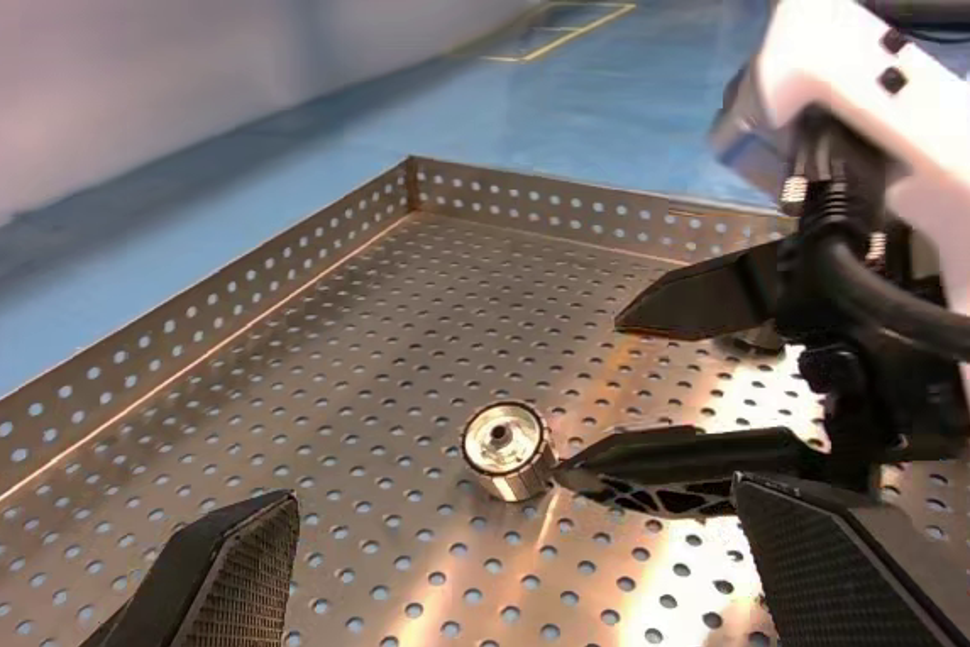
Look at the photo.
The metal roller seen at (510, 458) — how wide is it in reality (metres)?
about 0.033 m
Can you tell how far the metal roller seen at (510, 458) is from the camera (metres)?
about 0.267 m
